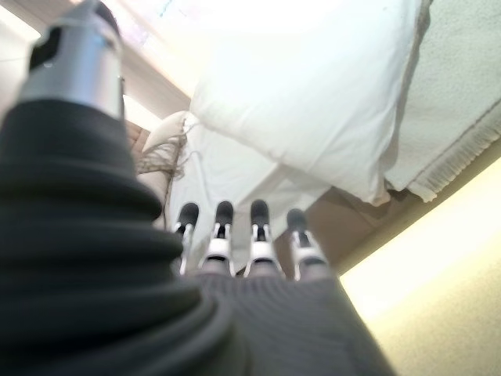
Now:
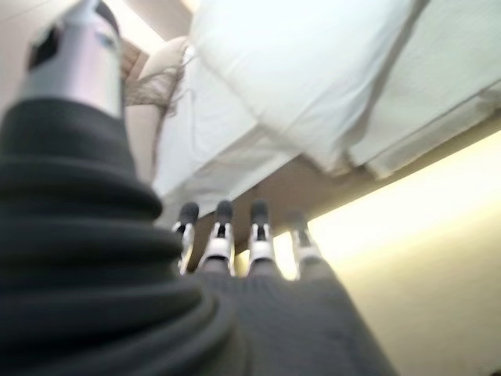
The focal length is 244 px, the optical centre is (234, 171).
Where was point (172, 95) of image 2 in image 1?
[177, 160]
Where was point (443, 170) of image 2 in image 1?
[485, 185]
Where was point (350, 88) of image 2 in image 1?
[373, 114]
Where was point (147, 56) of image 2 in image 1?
[148, 132]
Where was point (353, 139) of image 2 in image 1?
[386, 164]
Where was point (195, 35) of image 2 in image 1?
[196, 105]
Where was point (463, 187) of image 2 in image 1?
out of view
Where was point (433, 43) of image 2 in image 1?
[439, 66]
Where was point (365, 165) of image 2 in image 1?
[406, 190]
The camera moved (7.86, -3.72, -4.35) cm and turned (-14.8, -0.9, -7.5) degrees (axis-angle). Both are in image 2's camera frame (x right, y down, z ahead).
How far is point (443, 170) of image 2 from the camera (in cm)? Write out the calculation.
In image 1: (485, 185)
Lens distortion: too large to triangulate
Depth ≈ 61.7 cm
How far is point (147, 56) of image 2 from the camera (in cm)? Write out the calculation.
In image 1: (148, 132)
Lens distortion: small
Corrected for the turn = (148, 132) rotated by (14.8, 0.9, 7.5) degrees = (156, 52)
Disparity in x = 156 - 147 = 9 px, too small to triangulate
Depth ≈ 246.3 cm
